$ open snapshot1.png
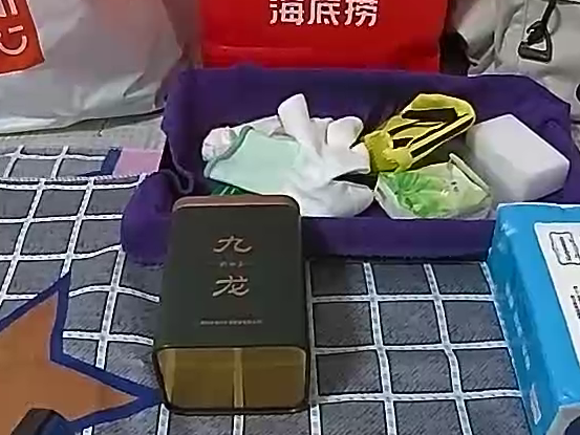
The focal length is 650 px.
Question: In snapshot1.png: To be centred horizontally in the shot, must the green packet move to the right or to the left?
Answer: Left.

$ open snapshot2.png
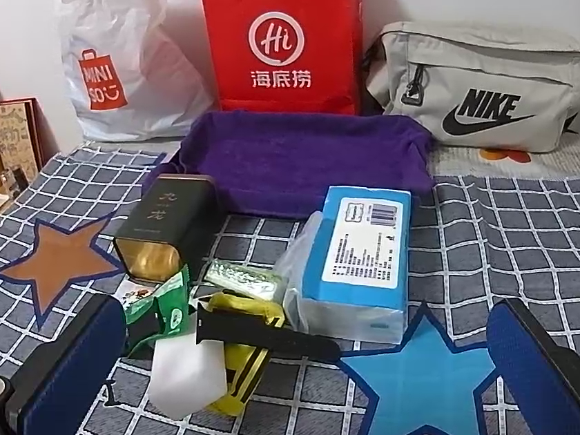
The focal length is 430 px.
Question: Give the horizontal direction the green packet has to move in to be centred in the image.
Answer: Right.

